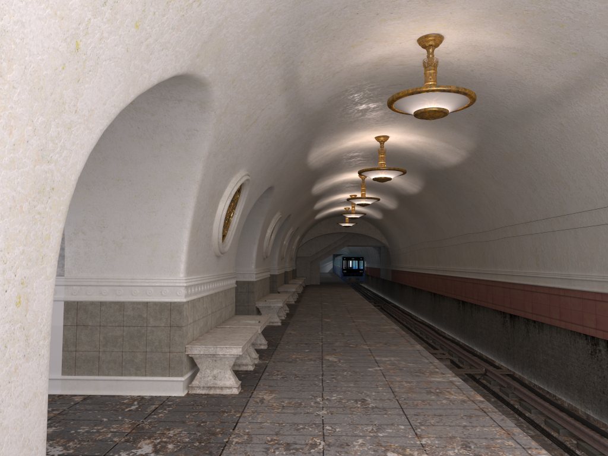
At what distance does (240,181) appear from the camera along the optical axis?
22.7ft

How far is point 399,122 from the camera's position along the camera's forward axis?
980 centimetres

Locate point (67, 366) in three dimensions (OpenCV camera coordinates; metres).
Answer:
(-2.49, 1.46, 5.55)

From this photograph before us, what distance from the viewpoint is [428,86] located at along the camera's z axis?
563cm

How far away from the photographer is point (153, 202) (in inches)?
218

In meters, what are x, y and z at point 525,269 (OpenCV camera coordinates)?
(4.47, 0.84, 10.61)

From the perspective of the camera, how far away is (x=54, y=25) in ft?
7.54

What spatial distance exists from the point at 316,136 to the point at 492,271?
6.02 metres

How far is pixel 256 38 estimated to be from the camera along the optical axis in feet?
14.5

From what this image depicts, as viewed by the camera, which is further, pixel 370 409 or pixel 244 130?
pixel 244 130

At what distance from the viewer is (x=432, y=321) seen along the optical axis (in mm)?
19954

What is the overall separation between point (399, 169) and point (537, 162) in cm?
279

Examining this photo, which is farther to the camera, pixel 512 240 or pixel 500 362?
pixel 500 362

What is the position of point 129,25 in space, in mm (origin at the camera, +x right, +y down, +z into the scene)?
(-938, -1092, 2835)

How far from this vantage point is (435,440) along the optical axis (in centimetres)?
415

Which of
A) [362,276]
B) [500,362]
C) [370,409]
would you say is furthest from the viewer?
[362,276]

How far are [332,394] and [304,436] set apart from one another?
138 centimetres

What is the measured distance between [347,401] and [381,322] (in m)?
7.04

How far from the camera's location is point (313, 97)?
706 cm

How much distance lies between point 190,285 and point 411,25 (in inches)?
147

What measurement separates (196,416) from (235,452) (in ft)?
3.31

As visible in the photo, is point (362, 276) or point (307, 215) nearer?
point (307, 215)

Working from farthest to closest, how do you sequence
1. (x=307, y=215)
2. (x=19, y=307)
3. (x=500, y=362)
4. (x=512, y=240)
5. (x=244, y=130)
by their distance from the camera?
(x=307, y=215)
(x=500, y=362)
(x=512, y=240)
(x=244, y=130)
(x=19, y=307)
